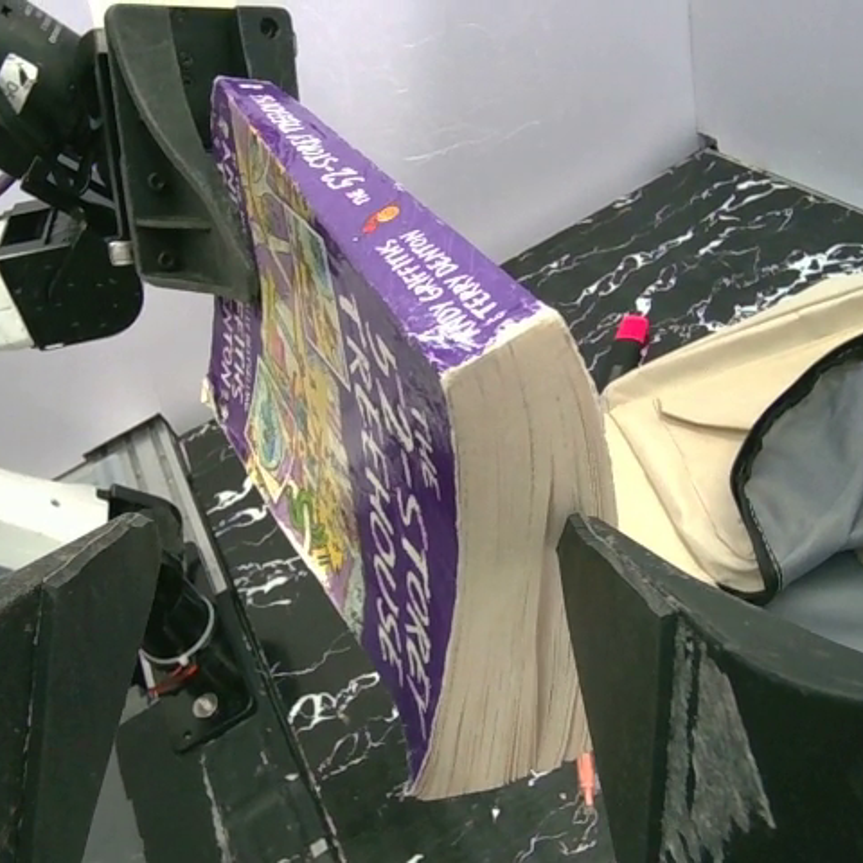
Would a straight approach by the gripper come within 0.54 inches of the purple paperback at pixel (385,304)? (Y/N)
N
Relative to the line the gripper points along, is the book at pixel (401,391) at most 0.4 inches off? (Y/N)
N
